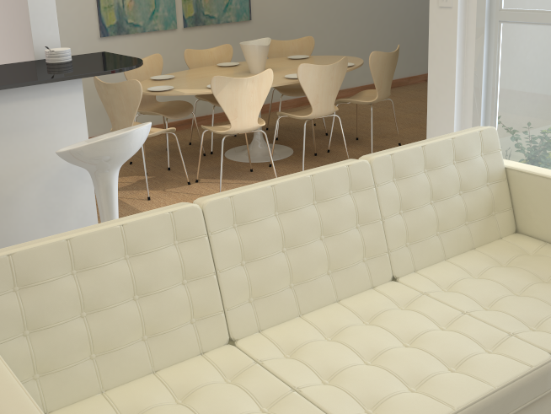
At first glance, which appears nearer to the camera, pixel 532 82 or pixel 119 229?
pixel 119 229

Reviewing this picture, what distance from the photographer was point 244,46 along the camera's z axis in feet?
20.5

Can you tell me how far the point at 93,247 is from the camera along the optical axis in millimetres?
2316

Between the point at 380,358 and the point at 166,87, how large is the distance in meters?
3.85

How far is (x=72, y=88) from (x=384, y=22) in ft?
20.0

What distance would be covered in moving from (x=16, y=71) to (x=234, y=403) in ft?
7.47

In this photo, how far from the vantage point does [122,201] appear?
553 cm

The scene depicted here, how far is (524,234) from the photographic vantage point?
3437mm

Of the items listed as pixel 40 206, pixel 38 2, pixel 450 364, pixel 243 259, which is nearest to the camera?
pixel 450 364

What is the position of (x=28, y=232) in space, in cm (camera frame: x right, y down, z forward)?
(-123, 13, 366)

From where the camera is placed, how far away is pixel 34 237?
3.69m

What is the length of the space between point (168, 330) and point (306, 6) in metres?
6.38

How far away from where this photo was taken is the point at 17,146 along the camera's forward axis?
352 cm

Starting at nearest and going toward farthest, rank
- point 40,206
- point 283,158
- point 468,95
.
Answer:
point 40,206 < point 468,95 < point 283,158

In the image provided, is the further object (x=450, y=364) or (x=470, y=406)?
(x=450, y=364)

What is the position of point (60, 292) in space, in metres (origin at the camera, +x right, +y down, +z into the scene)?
(-0.66, 0.26, 2.25)

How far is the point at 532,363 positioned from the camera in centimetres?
243

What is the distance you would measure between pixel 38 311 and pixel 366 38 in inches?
287

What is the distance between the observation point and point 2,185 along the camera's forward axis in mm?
3526

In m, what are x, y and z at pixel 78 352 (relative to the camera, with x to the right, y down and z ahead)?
(-0.60, 0.45, 2.28)

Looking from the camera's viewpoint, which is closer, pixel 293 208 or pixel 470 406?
pixel 470 406

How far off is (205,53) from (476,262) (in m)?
4.37

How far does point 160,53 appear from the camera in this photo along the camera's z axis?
729 centimetres
